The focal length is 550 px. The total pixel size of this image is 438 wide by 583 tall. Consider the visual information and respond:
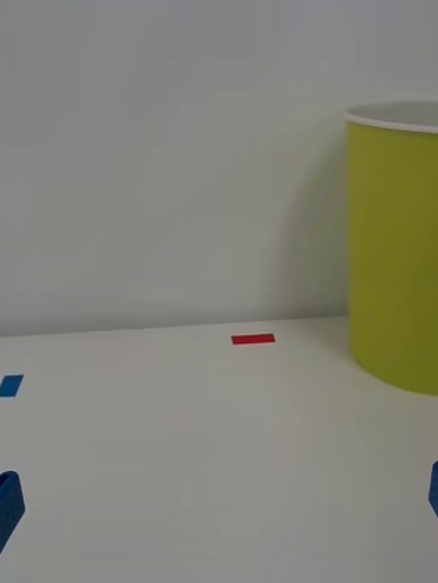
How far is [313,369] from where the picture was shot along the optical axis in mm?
533

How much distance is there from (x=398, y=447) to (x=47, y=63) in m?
0.455

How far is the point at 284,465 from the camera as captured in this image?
40.5cm

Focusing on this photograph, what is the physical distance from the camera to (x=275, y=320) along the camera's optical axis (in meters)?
0.636

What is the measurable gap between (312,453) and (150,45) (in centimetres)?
38.9

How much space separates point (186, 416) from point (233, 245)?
0.211 metres

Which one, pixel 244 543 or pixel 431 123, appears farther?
pixel 431 123

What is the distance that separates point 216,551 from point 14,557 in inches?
4.95

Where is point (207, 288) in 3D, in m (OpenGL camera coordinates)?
(-0.013, 0.002, -0.621)

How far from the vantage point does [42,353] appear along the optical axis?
1.903 feet

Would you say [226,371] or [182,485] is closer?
[182,485]

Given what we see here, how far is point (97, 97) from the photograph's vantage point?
0.528 meters

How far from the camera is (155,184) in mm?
567

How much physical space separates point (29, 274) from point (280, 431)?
32.7 cm

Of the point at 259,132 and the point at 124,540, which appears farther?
the point at 259,132

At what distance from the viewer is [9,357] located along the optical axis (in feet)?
1.879

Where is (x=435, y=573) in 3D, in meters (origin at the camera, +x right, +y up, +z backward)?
(0.130, -0.169, -0.310)

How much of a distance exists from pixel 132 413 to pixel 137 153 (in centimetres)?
25.6

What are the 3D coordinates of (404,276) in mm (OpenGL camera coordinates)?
(153, 12, -448)

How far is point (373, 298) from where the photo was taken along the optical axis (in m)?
0.485

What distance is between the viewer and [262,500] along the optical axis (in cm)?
37.1
